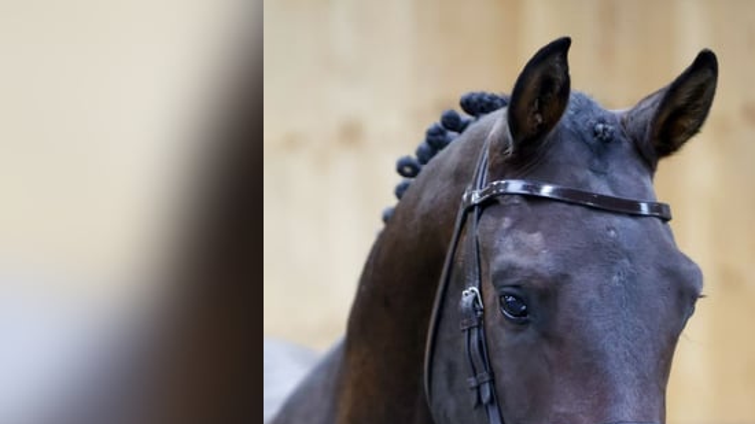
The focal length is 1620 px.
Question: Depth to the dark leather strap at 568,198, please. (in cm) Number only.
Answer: 173.9

